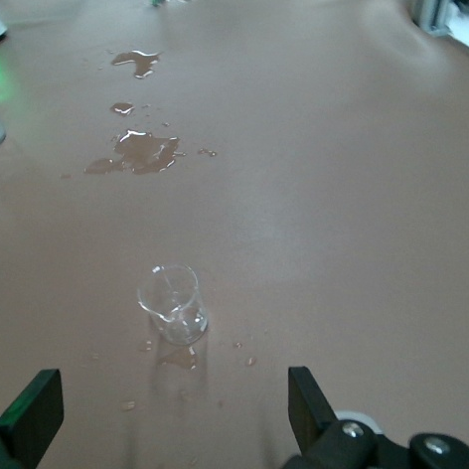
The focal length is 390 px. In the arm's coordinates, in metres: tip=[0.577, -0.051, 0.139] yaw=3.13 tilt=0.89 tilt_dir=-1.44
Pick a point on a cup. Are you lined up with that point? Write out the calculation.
Cup: at (171, 303)
Going straight down, the gripper lands at: (225, 462)
Offset right in the image: about -0.045 m
Offset up in the image: about 0.140 m
Image right, in the arm's axes = (cos(yaw), sin(yaw)) = (cos(3.13), sin(3.13)) = (-1.000, 0.012)
Image up, in the arm's axes = (-sin(yaw), cos(yaw)) = (-0.012, -1.000)
Move = offset right * image right + offset up * image up = -0.045 * (-1.000, 0.012) + 0.140 * (-0.012, -1.000) = (0.043, -0.141) m
New position = tip + move = (0.577, -0.051) + (0.043, -0.141) = (0.620, -0.192) m
Length of the move = sqrt(0.043^2 + (-0.141)^2) = 0.147 m
Lined up (within 0.02 m)? 0.147 >= 0.02, so no
